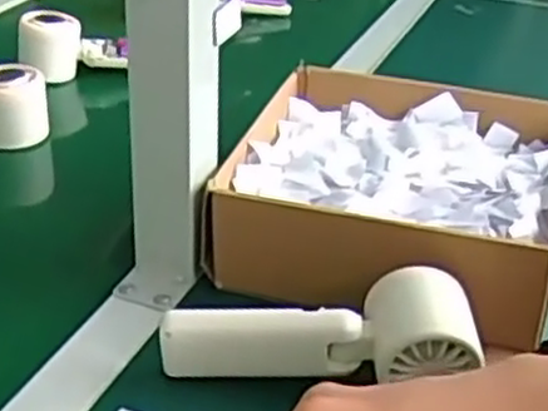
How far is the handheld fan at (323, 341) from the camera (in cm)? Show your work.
Endpoints: (161, 358), (473, 316)
Actual span ≈ 17.0 cm
Apparent span = sqrt((473 - 161)^2 + (358 - 316)^2) = 315 px
Focal length ≈ 900 px
Distance from the camera = focal length * actual span / apparent span = 900 * 17.0 / 315 = 48.6 cm
